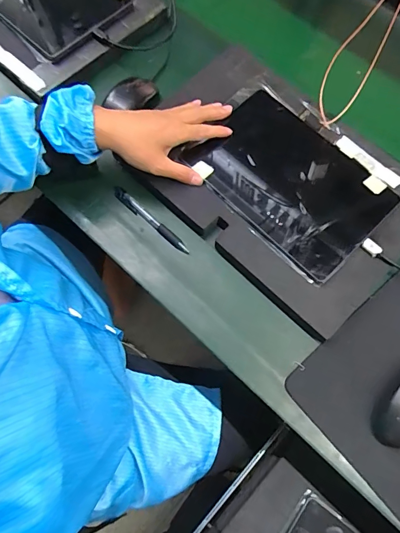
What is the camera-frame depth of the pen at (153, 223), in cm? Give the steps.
Opposite edges: (114, 189), (188, 254)
Real size across the line of sight ≈ 13.3 cm
Size in the image = √((188 - 114)² + (254 - 189)²) = 98 px
Focal length ≈ 400 px
Distance = focal length × real size / size in the image = 400 × 13.3 / 98 = 54.3 cm
